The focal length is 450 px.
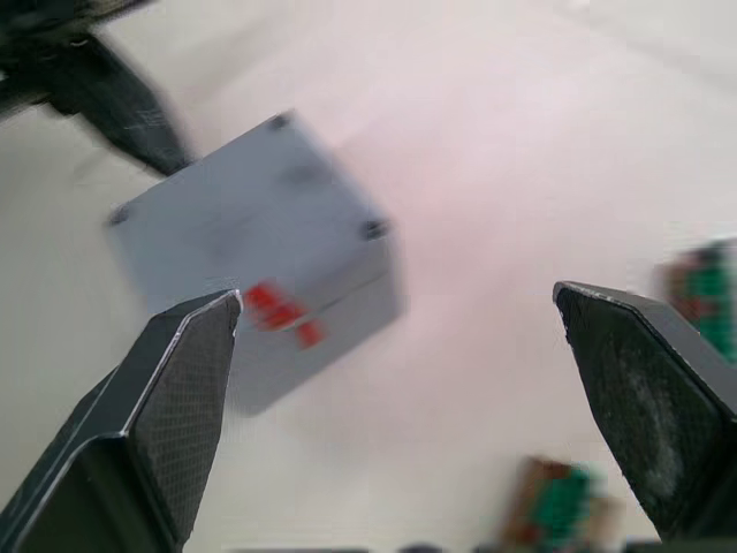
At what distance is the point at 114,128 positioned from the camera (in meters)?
0.155

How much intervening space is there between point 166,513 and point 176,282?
8.2cm

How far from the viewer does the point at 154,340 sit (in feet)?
0.230

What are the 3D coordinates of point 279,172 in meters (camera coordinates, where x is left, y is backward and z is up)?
(0.030, -0.149, 0.034)

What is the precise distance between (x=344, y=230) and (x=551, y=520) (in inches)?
4.13

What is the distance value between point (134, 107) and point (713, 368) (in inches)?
7.24

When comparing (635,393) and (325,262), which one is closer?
(635,393)

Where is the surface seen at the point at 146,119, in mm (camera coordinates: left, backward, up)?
(82, -164, 57)

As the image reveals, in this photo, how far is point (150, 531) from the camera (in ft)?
0.205

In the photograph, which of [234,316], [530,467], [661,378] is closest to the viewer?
[661,378]

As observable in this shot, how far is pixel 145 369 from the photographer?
6.4cm

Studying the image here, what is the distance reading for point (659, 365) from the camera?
0.066 metres

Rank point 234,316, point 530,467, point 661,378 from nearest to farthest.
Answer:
point 661,378 → point 234,316 → point 530,467

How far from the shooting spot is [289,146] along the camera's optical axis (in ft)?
0.508

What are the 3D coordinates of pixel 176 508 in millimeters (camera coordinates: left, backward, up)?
(29, -66, -35)

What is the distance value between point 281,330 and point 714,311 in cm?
15.0

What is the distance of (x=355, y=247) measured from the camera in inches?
5.25

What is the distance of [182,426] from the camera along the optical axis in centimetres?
7.0

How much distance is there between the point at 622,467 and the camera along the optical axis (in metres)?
0.077

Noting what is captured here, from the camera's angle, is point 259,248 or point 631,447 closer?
point 631,447

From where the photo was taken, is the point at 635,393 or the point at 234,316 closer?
the point at 635,393
